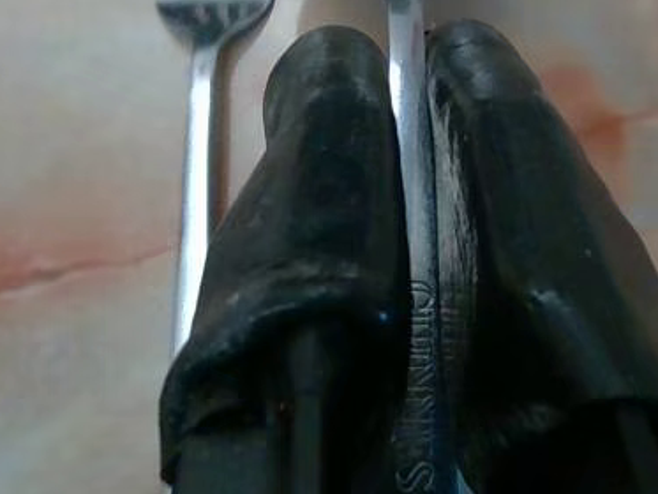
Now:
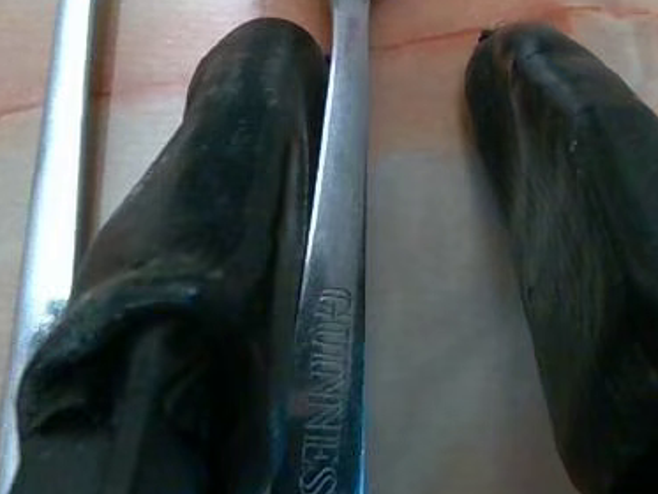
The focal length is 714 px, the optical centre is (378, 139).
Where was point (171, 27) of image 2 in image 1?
hidden
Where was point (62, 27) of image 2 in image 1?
[187, 181]
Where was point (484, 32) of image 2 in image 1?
moved
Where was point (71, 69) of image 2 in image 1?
[196, 217]
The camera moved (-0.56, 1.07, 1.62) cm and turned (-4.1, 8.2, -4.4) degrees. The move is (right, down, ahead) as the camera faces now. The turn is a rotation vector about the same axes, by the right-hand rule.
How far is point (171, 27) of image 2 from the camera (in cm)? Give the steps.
Match in image 1: hidden, so can't triangulate
Depth by eye ≈ 9.9 cm
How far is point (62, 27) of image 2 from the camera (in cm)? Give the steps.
Match in image 1: (187, 181)
Lens distortion: small
Corrected for the turn = (187, 181) rotated by (4.1, -8.2, 4.4) degrees = (72, 111)
Parallax in y = 111 - 27 = 84 px
Pixels from centre = 111 - 139 = -28 px
Depth = (focal length * move down - pixels from centre * move ahead) / parallax = (714 * 1.07 - (-28) * 1.62) / 84 = (763.98 - (-45.36)) / 84 = 809.34 / 84 = 9.6 cm
